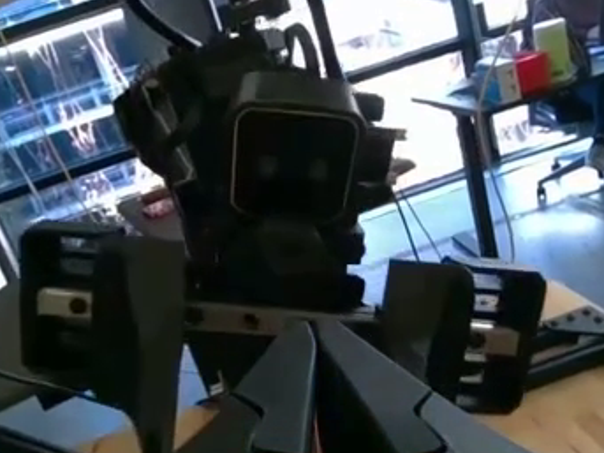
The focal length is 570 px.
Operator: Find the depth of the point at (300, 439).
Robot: 0.06 m
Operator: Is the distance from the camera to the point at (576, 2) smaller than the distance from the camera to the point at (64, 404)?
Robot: No
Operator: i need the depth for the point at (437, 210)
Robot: 3.40 m
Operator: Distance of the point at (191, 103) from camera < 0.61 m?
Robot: Yes
